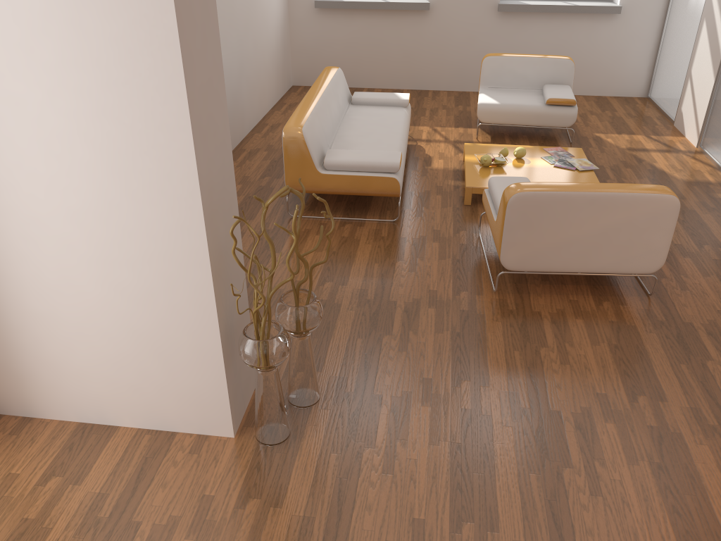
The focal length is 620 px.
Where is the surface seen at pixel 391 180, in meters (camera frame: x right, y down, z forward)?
(0.21, -0.62, 4.29)

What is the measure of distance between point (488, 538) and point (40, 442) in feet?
6.10

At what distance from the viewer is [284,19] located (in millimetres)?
7253

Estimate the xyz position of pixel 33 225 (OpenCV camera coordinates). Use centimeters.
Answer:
(-117, -16, 224)

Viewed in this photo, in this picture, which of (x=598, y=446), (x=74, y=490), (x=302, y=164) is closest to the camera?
(x=74, y=490)

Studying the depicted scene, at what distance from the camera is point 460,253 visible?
405cm

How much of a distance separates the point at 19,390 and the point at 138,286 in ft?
2.84

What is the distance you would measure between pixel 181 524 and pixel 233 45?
447cm

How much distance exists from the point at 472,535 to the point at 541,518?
28 centimetres

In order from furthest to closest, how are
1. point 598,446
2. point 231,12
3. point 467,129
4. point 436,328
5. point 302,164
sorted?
1. point 467,129
2. point 231,12
3. point 302,164
4. point 436,328
5. point 598,446

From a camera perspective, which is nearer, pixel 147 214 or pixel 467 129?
pixel 147 214

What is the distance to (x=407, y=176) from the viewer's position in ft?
17.1

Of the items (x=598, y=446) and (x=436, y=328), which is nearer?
(x=598, y=446)

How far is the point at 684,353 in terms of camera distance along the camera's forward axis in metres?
3.14

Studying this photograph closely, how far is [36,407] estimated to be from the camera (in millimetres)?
2711

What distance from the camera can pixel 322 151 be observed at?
14.9 feet

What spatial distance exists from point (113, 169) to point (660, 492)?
2.33 meters

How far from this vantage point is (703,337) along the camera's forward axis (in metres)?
3.26

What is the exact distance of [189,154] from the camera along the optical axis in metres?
2.02

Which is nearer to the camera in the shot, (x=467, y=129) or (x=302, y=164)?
(x=302, y=164)

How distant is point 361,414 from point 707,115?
4.73m

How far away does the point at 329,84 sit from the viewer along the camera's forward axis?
5.29 metres

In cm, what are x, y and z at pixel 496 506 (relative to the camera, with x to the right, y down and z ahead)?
(51, 88, 234)
